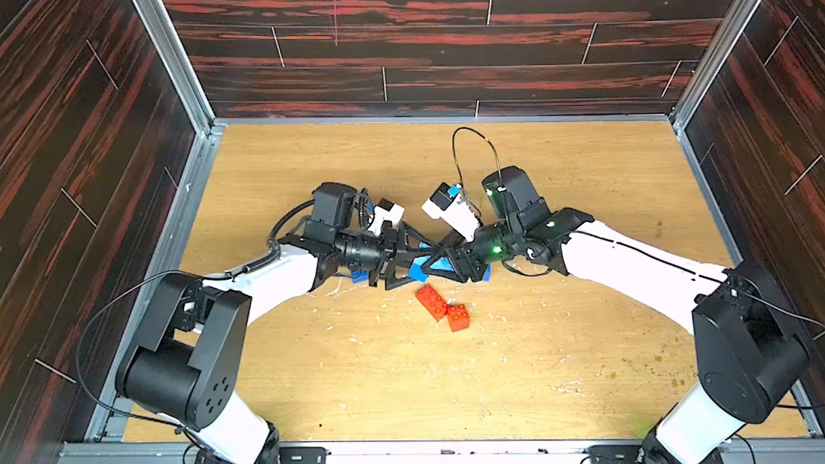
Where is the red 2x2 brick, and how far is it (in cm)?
(459, 318), 87.3 cm
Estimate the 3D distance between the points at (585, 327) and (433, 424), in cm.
31.9
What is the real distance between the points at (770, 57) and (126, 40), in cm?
122.6
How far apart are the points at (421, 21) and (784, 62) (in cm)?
67.8
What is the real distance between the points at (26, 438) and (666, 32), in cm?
132.1
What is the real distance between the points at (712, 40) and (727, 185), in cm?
31.6
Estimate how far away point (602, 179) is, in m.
1.118
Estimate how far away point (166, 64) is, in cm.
109.0
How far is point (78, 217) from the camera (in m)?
0.812
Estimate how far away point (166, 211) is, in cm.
110.8
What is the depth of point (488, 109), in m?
1.225
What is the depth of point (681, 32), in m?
1.063
